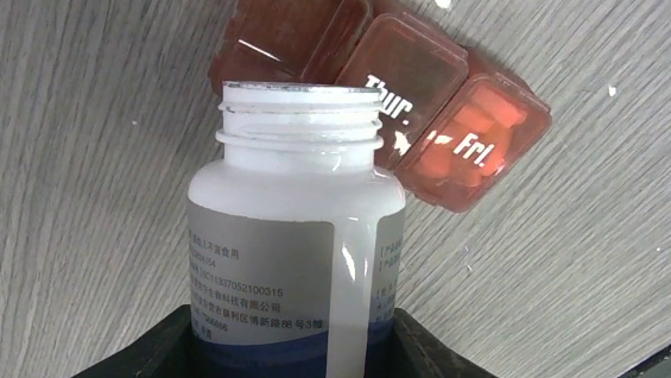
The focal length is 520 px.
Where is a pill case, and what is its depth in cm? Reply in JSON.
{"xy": [459, 140], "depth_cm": 13.8}
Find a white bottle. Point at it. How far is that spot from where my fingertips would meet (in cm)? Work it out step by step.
Where the fingertips would meet: at (285, 312), depth ≈ 14.9 cm
White bottle: at (292, 247), depth ≈ 9.9 cm
Ahead = object depth - fingertip depth = 9.9 - 14.9 = -5.0 cm
Right of the fingertips ≈ 0.2 cm
Down from the fingertips ≈ -1.8 cm
Total distance = sqrt(ahead^2 + right^2 + down^2) = sqrt((-5.0)^2 + 0.2^2 + (-1.8)^2) = 5.3 cm
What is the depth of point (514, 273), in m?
0.205
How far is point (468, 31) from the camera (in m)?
0.143
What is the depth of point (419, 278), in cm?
20.5
